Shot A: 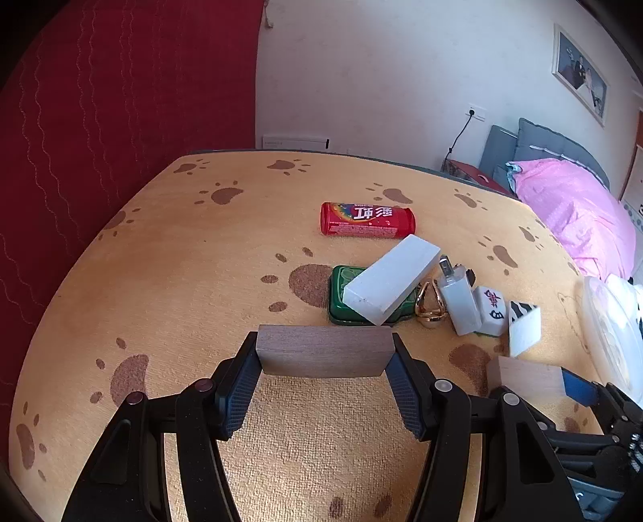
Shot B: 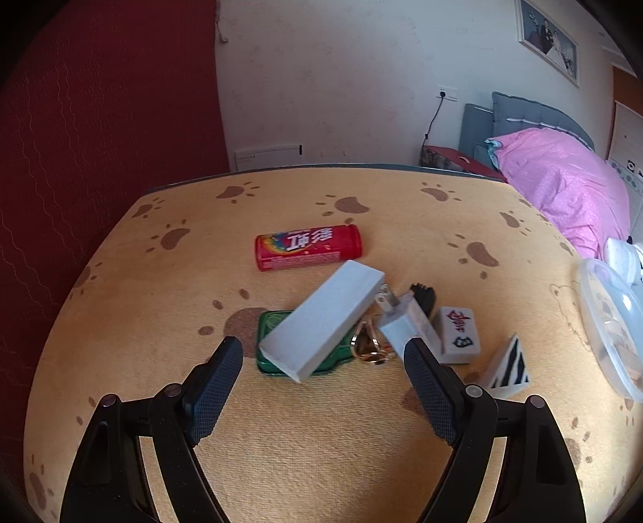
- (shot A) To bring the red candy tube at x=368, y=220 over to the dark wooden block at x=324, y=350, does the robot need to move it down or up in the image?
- Down
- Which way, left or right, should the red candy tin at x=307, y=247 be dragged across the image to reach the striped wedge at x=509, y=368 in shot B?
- Right
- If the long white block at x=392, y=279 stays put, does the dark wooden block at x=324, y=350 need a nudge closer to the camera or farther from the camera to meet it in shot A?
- Farther
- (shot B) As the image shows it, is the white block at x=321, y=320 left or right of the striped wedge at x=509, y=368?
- Left
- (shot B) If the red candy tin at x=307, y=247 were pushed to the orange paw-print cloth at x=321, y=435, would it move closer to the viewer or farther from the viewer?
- Closer
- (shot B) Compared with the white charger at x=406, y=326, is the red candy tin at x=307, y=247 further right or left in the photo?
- Left
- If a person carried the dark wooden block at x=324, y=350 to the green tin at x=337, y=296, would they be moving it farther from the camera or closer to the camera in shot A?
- Farther
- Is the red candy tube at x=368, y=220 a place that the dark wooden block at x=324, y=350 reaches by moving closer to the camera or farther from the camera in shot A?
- Farther
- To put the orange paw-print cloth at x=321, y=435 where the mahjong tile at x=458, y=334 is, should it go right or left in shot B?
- Right
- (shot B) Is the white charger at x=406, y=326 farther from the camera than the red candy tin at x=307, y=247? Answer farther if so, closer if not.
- Closer
